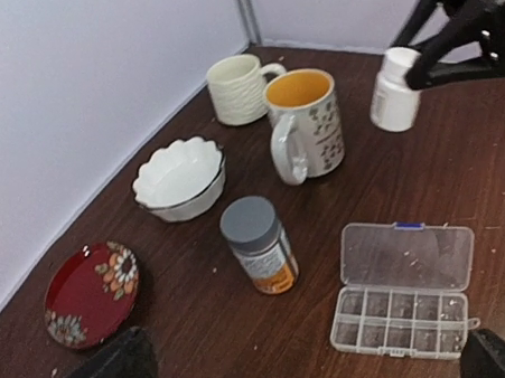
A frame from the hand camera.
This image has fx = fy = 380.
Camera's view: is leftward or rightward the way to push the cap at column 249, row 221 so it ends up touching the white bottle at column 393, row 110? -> rightward
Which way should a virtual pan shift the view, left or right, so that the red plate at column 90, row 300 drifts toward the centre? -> left
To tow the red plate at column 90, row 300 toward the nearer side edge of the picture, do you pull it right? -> no
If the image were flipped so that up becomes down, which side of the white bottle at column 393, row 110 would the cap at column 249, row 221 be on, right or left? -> left
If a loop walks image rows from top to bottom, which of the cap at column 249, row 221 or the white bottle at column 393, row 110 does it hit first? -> the white bottle
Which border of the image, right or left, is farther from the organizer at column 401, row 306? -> left
